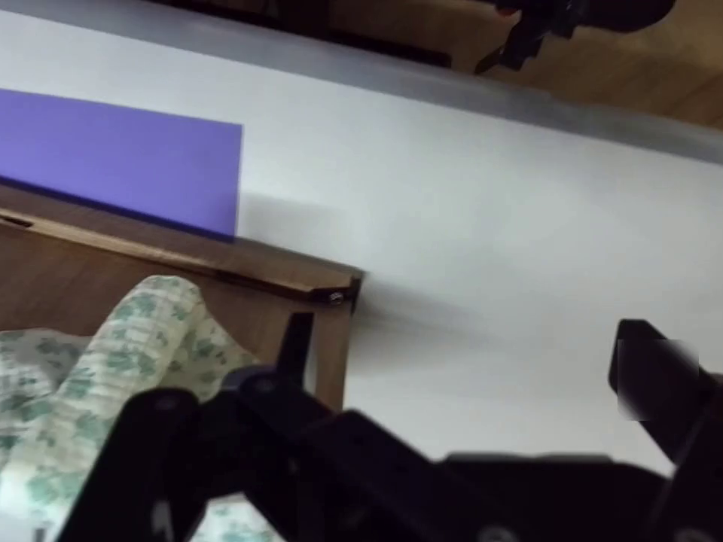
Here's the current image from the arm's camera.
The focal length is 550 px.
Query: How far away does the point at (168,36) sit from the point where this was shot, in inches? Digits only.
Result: 19.1
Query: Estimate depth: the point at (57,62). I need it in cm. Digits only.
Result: 48.1
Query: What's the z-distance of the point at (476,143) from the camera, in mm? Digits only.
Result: 517
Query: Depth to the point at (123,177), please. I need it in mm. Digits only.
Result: 501
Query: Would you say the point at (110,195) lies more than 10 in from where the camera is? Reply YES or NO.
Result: YES
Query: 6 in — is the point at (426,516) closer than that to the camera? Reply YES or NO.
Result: YES
